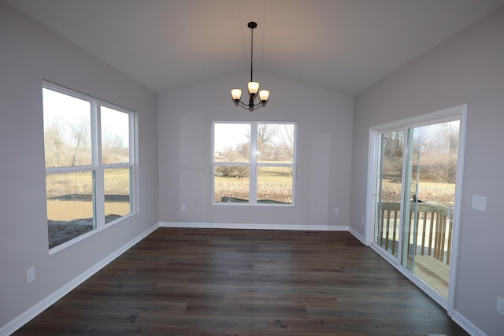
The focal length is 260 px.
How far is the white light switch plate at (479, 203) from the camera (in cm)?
214.3
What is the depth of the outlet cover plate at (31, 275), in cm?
230.1
